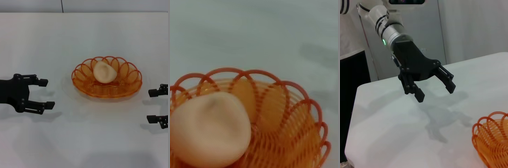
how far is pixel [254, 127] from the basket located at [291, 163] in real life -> 0.054 metres
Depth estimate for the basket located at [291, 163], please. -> 0.376 metres
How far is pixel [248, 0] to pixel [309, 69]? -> 0.217 metres
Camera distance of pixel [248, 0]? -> 0.724 metres
